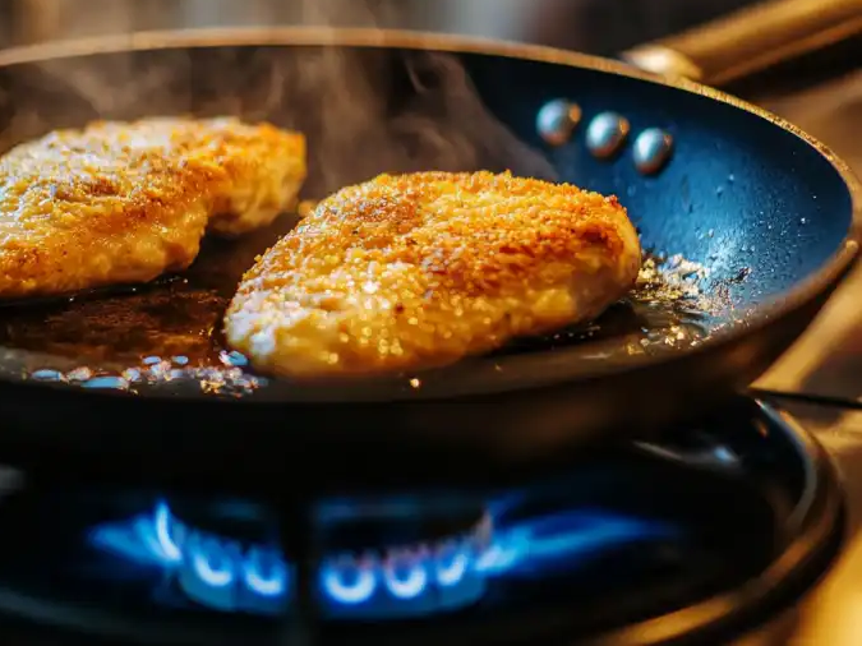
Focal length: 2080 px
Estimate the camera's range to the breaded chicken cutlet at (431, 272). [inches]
22.5in
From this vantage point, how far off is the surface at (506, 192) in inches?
24.8in
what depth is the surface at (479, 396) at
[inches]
18.4in
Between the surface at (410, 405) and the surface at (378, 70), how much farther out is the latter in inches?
11.0in
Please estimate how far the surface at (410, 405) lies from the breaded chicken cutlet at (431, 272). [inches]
4.3in
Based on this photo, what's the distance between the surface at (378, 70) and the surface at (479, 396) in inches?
11.5in
